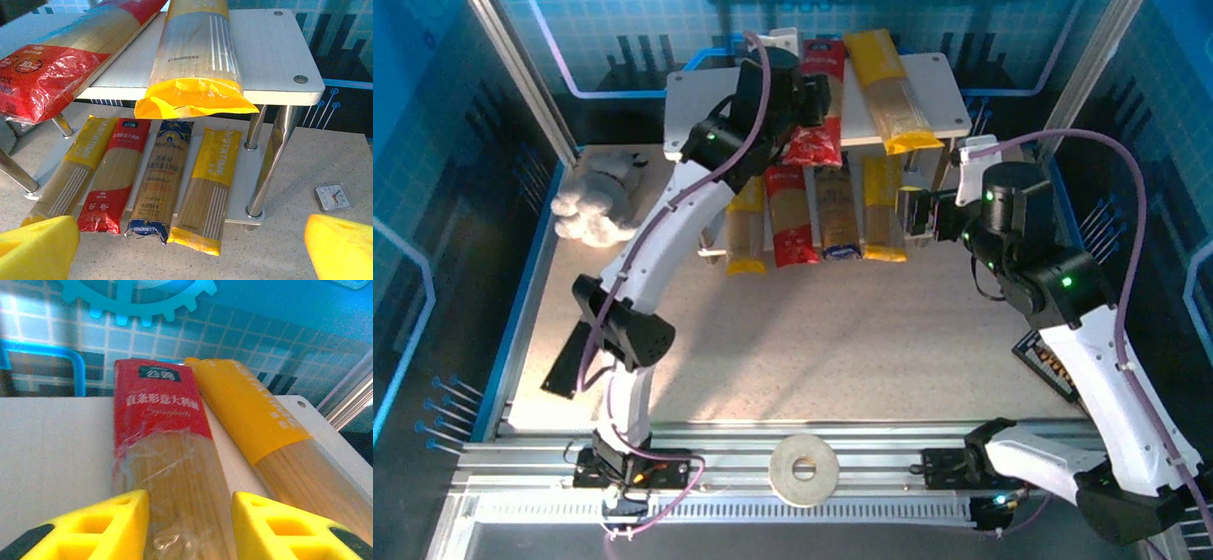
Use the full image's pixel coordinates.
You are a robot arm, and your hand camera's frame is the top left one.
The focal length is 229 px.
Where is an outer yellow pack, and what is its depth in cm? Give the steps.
Position in the image: (76, 169)
Edge pixels: (61, 160), (91, 179)
Span in pixels = sqrt((91 - 61)^2 + (179 - 160)^2) = 36 px
Physical span: about 7.9 cm
Depth = focal length * physical span / span in pixels = 229 * 7.9 / 36 = 50.3 cm
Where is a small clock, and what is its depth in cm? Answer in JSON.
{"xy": [334, 196], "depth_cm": 47.7}
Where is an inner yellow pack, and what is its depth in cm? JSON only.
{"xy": [207, 193], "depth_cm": 42.6}
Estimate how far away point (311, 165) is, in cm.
55.8
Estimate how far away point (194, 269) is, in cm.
42.6
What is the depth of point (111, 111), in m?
0.736
